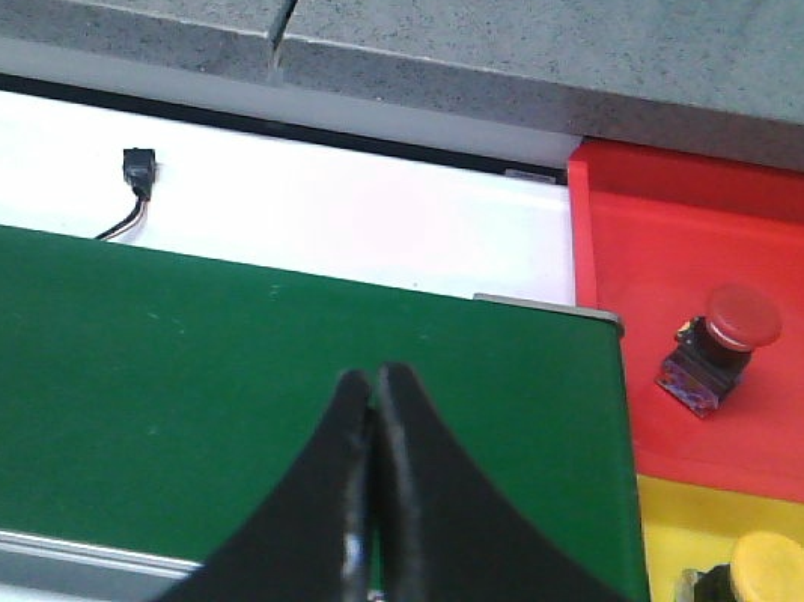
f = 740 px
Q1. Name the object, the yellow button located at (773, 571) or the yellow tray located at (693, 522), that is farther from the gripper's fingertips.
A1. the yellow tray

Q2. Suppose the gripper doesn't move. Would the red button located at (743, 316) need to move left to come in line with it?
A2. yes

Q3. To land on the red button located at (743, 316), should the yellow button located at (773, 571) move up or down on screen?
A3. up

